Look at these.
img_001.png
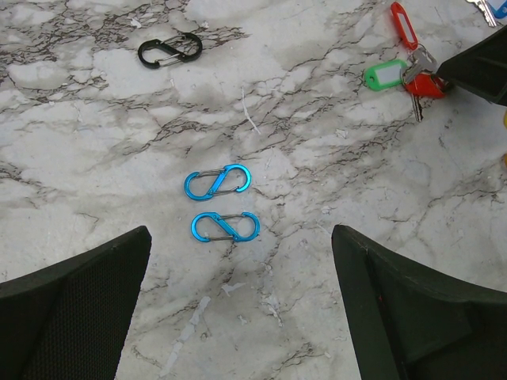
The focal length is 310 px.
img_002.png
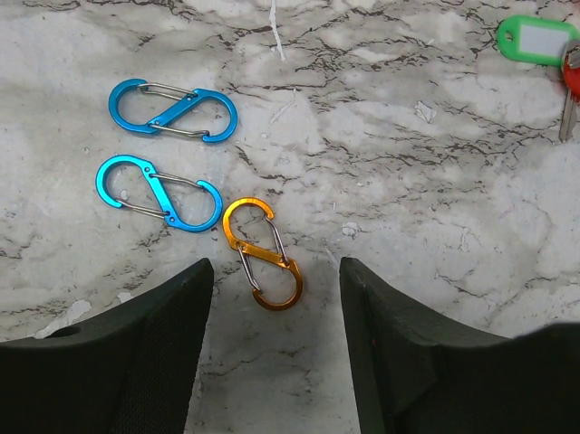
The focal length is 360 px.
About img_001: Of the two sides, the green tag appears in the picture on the right.
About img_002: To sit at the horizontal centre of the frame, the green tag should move left.
